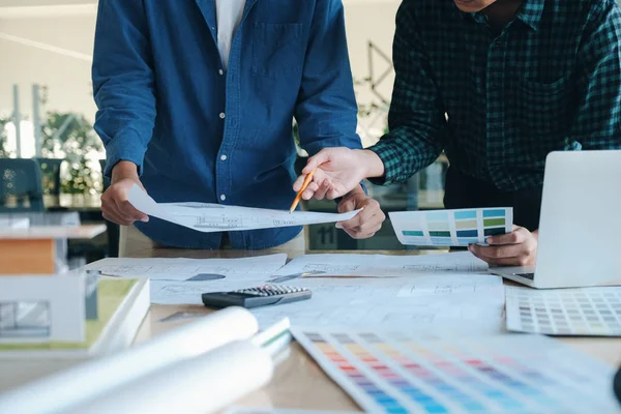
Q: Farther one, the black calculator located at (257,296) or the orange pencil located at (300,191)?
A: orange pencil
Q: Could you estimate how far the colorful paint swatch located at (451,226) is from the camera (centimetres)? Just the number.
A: 171
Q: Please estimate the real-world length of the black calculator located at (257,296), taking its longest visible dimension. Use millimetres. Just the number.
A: 149
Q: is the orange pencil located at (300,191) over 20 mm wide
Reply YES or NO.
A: NO
